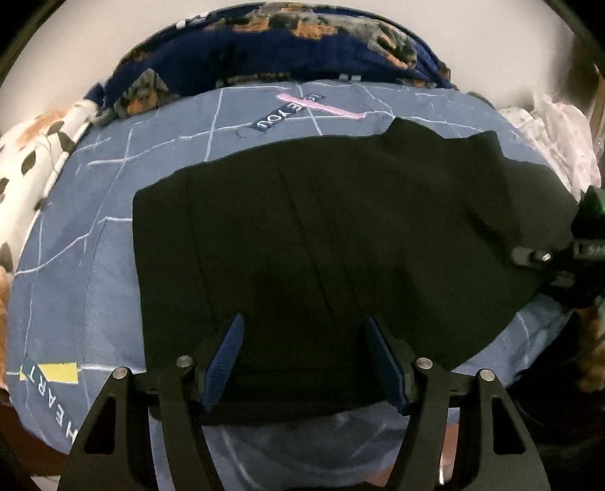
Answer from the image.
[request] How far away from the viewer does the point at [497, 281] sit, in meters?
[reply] 0.130 meters
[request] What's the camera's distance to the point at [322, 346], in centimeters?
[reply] 10.7 centimeters
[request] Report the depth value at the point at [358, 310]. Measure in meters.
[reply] 0.116 meters
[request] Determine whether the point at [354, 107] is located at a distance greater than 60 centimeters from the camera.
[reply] no
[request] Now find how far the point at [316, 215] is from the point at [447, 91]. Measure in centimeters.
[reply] 58.7 centimeters
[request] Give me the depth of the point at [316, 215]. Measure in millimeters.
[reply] 138 millimeters
